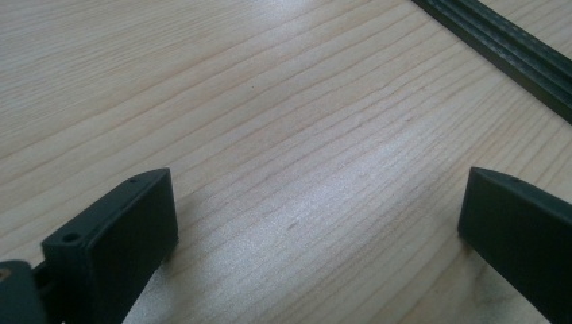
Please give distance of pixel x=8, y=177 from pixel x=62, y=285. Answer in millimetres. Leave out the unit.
82

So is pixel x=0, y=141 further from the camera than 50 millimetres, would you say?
Yes

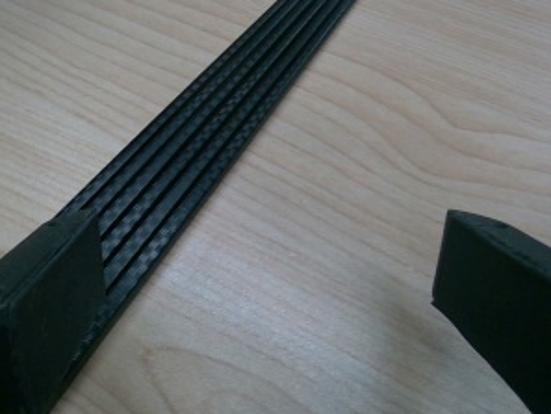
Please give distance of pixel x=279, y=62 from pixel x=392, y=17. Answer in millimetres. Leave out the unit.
60

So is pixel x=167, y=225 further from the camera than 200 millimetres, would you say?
No

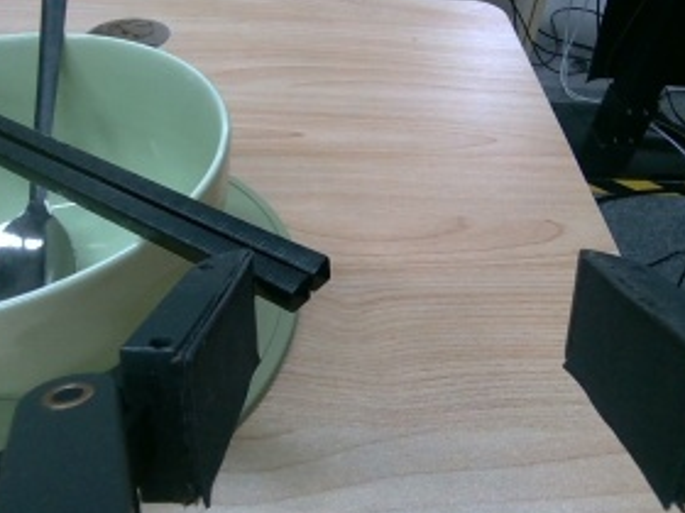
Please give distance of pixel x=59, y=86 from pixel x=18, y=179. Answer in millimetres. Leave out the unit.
37

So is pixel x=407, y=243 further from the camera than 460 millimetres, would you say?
No

